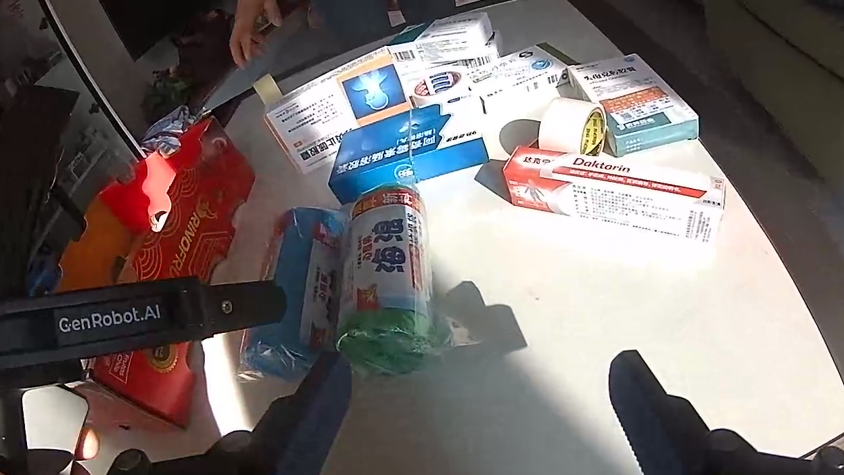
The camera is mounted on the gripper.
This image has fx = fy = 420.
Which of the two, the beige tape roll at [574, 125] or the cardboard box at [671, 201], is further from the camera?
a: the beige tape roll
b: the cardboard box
a
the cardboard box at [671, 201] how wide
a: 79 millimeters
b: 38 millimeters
b
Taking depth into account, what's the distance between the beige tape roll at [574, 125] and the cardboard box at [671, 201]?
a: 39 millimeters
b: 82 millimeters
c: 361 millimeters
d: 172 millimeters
b
